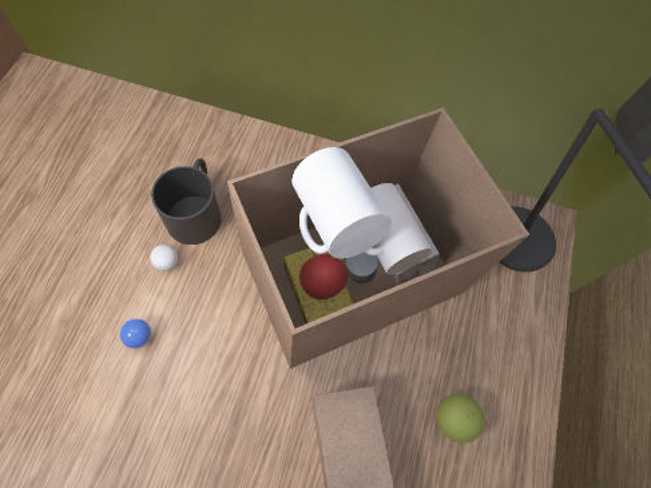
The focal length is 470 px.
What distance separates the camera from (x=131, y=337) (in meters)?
0.65

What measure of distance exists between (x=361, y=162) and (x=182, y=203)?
12.58 inches

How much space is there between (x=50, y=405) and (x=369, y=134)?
57.2 cm

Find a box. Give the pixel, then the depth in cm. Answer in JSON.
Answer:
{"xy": [353, 457], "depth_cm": 58.5}

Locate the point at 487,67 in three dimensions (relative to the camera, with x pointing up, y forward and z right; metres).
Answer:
(0.695, 1.869, 0.637)

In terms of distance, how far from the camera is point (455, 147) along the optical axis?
2.042 feet

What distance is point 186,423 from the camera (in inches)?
25.38

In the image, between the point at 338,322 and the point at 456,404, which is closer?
the point at 338,322

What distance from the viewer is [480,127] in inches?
68.70

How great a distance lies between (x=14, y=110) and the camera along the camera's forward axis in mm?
830

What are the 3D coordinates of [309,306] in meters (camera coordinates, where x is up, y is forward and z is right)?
(-0.092, 0.685, -0.024)

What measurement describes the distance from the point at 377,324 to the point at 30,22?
193.9 cm

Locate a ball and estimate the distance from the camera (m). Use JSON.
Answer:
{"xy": [163, 257], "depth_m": 0.698}

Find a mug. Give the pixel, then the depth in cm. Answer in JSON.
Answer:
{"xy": [187, 199], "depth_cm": 78.0}

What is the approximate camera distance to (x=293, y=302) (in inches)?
28.48

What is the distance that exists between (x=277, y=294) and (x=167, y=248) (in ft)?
0.93

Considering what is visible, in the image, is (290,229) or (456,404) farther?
(290,229)

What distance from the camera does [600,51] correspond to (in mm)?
1950

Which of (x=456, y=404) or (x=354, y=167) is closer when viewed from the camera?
(x=354, y=167)

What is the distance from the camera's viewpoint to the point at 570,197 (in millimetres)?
1651
